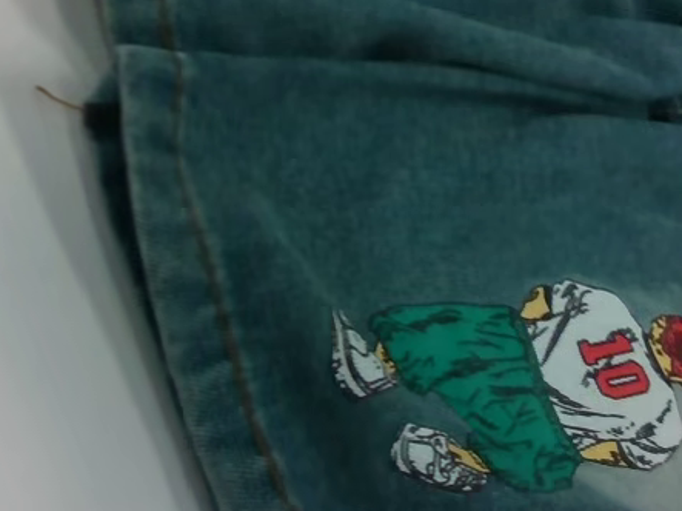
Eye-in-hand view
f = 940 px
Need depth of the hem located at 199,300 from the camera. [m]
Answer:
0.201 m
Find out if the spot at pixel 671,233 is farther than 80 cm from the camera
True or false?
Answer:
false
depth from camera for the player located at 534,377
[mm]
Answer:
259 mm
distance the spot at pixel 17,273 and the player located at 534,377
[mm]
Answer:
141 mm
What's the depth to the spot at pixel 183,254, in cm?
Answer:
20.5 cm
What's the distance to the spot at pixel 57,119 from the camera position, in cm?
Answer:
21.3 cm
